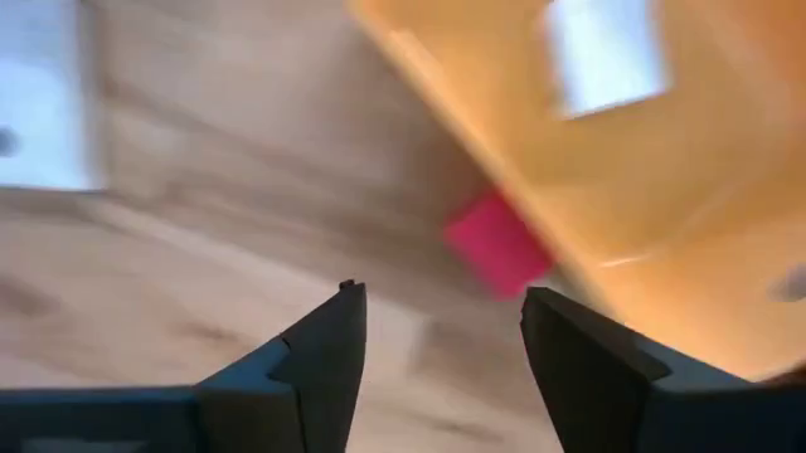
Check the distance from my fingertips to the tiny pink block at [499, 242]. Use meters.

0.079

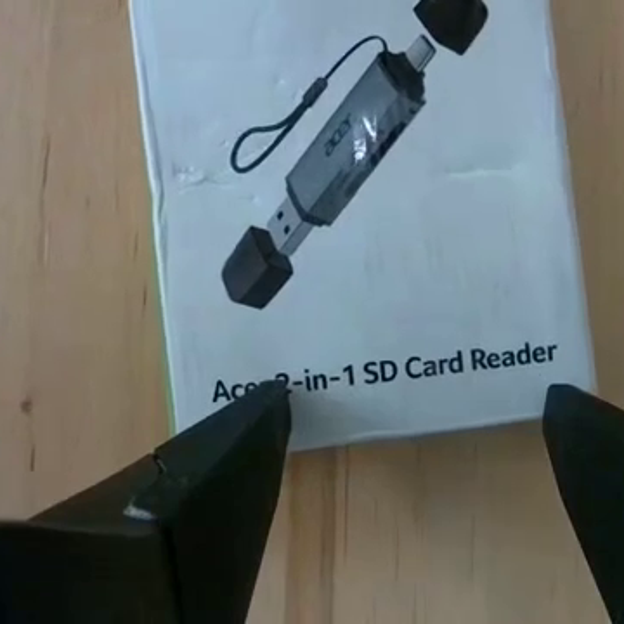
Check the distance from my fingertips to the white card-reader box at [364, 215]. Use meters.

0.041

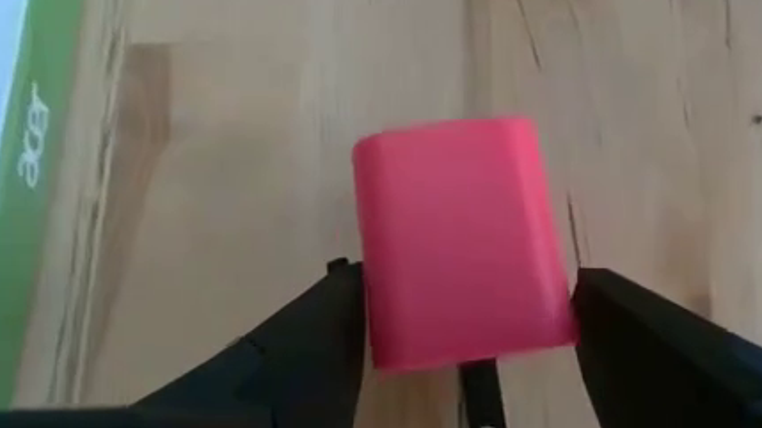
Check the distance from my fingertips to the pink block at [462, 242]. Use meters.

0.018

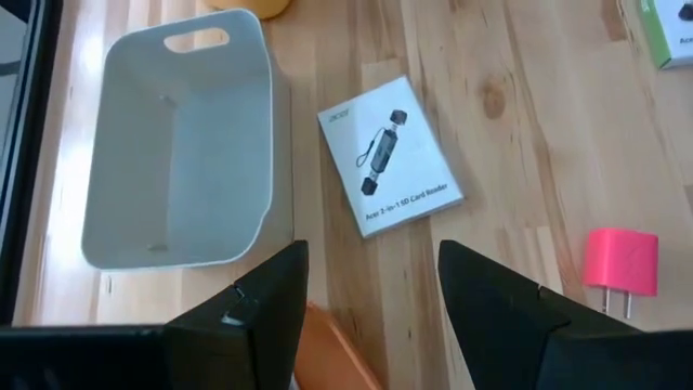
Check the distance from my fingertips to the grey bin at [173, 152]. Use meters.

0.312

